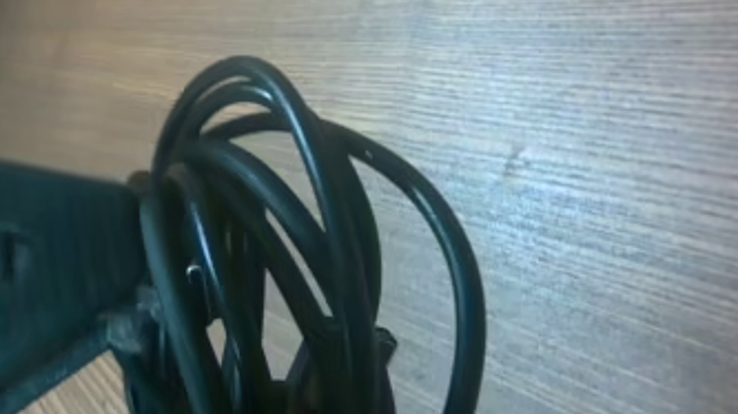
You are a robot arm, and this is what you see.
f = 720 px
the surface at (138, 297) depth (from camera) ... 10 cm
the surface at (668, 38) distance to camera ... 24 cm
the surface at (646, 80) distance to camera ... 24 cm
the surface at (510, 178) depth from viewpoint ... 26 cm
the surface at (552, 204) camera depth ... 25 cm
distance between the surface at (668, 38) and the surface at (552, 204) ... 6 cm
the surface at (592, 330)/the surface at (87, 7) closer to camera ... The surface at (592, 330)
